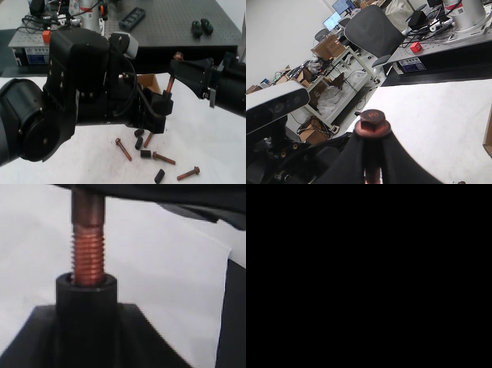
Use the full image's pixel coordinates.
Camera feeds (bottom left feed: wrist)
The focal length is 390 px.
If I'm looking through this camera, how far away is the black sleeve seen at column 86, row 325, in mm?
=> 103 mm
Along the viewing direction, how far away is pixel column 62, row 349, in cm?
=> 10.7 cm
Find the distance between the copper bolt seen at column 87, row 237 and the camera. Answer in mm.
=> 103 mm
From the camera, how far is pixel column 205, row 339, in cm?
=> 52.2 cm
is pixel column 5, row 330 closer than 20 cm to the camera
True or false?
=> false
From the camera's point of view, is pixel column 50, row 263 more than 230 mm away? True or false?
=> true
